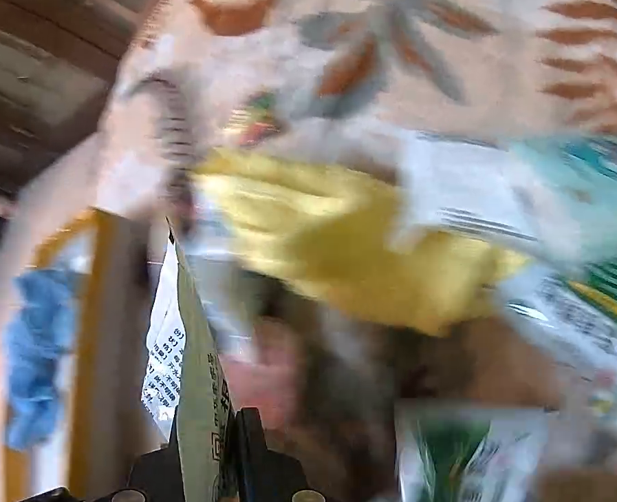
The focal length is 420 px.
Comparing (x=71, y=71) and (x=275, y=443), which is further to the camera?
(x=71, y=71)

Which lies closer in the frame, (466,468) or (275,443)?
(466,468)

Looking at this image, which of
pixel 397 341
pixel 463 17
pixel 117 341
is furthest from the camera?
pixel 117 341

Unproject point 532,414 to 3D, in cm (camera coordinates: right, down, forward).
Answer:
(9.1, 5.8, 14.1)

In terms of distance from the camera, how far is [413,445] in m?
0.161

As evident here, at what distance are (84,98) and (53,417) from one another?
1.539 m

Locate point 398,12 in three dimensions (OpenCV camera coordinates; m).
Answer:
(0.065, -0.153, 0.239)

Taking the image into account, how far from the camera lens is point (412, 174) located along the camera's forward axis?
0.169m

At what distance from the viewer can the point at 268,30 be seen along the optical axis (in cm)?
30.4

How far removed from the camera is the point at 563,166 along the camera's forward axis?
0.124 meters

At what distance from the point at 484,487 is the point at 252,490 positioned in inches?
4.43

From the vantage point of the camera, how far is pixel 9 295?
1.807 m

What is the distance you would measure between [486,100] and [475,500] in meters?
0.179

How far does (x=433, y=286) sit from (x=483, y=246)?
25mm

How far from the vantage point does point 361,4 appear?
0.861 ft

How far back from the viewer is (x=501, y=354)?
157mm

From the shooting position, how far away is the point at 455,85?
20.6 cm
